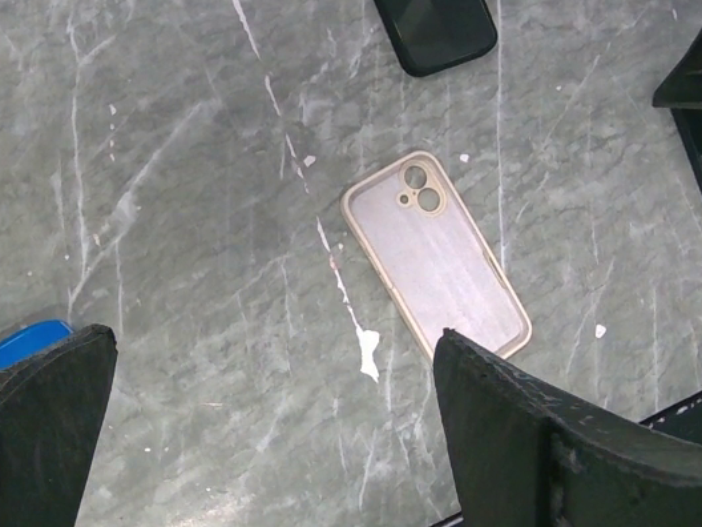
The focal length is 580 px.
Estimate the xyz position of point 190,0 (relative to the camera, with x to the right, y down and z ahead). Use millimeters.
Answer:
(-105, -172, 368)

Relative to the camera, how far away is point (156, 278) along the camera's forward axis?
1.131ft

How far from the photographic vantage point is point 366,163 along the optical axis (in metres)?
0.39

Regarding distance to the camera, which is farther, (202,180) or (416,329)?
(416,329)

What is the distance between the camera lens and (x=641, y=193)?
457 millimetres

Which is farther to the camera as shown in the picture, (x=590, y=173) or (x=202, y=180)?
(x=590, y=173)

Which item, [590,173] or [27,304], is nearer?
[27,304]

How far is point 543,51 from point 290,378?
0.998 feet

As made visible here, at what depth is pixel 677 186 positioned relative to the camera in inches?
18.39

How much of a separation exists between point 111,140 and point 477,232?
249 mm

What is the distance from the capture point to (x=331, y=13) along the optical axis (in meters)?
0.40

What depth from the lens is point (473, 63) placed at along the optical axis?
42.5 centimetres

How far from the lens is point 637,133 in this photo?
461mm

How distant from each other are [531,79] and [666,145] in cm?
12.4

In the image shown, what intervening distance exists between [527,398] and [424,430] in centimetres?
30.3

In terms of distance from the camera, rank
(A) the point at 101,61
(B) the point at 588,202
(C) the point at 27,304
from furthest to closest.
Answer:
(B) the point at 588,202 → (A) the point at 101,61 → (C) the point at 27,304

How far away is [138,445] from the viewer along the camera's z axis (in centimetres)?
33.2

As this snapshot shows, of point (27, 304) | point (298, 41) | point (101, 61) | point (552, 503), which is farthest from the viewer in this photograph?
point (298, 41)

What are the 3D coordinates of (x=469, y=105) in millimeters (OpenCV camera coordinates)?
(84, -112, 421)

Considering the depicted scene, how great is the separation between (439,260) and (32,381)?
32.3 cm

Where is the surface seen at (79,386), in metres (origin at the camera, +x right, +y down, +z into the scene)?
(-0.059, 0.027, 0.119)

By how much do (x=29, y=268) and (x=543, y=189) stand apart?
35.1 cm

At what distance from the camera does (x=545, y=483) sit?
8.5cm
